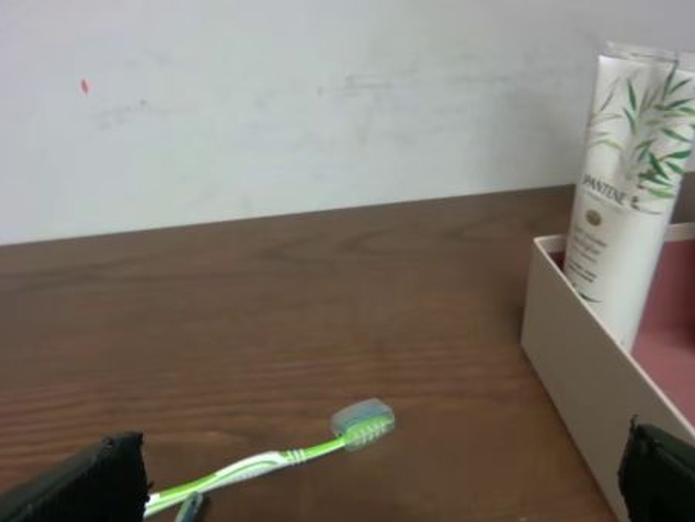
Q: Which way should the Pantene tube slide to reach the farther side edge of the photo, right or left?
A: Left
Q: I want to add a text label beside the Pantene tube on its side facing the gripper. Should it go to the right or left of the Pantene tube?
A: Left
